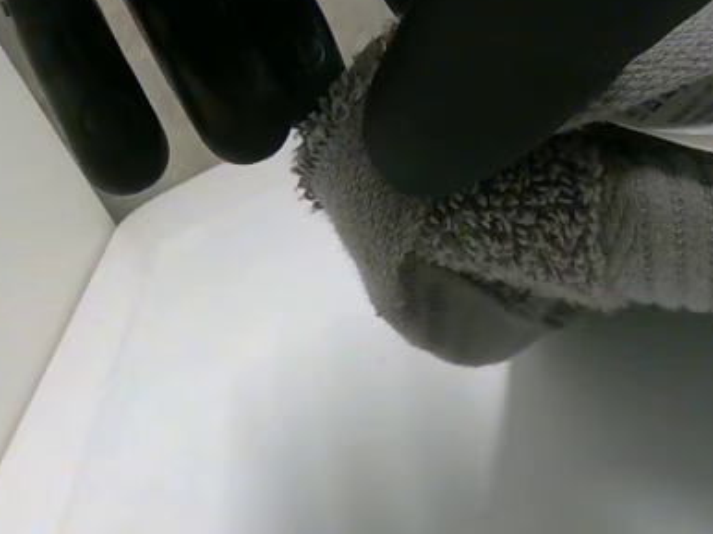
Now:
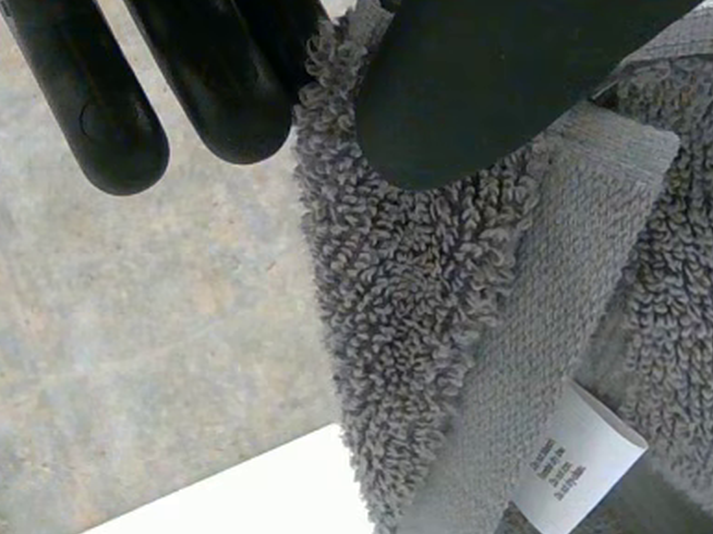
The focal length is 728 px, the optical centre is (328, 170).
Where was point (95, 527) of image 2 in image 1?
[190, 179]
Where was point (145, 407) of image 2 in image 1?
hidden
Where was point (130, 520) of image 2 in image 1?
[220, 169]
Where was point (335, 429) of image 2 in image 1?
hidden
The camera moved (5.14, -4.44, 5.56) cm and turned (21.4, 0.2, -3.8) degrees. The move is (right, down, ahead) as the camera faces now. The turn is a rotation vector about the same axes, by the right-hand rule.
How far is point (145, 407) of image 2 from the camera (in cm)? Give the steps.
Same point in image 1: hidden, so can't triangulate
Estimated depth ≈ 63.5 cm
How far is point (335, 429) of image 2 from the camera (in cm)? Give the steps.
Same point in image 1: hidden, so can't triangulate
Estimated depth ≈ 62.7 cm
